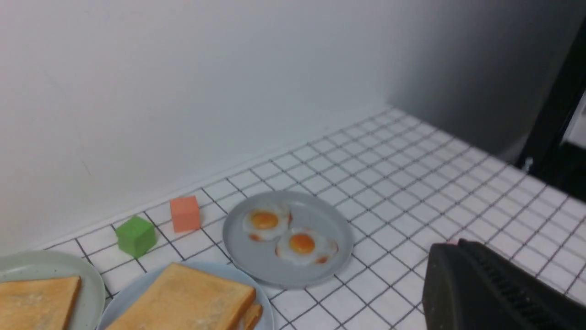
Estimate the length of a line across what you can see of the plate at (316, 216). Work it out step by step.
Actual size ≈ 18.6 cm
Edge pixels: (224, 223), (350, 254)
Size in pixels = √((350 − 224)² + (254 − 223)²) = 130 px
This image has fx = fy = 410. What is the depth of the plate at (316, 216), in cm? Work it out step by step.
Distance = focal length × actual size ÷ size in pixels = 410 × 18.6 ÷ 130 = 58.7 cm
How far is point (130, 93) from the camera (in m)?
0.538
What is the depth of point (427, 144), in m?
0.874
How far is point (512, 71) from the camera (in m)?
1.437
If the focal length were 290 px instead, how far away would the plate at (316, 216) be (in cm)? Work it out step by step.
Distance = focal length × actual size ÷ size in pixels = 290 × 18.6 ÷ 130 = 41.5 cm
